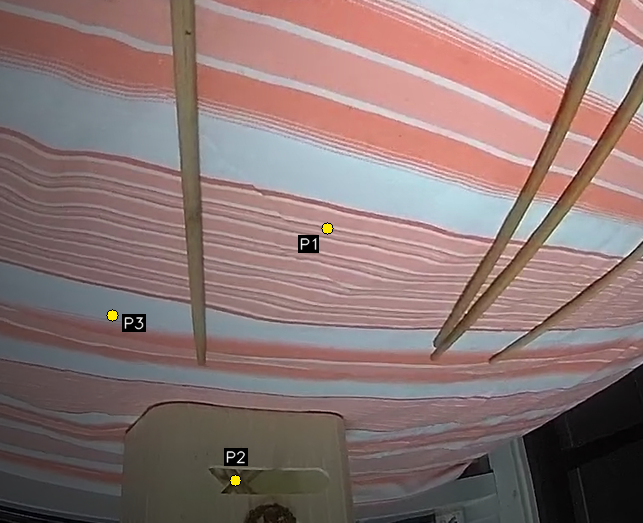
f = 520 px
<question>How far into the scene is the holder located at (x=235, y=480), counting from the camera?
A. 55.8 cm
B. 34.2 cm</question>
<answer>B</answer>
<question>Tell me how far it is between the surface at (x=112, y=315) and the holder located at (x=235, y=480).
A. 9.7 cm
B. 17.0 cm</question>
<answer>B</answer>
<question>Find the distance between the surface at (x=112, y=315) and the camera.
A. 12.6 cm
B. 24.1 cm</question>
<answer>B</answer>
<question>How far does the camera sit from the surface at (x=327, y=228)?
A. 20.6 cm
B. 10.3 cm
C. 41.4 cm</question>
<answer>A</answer>
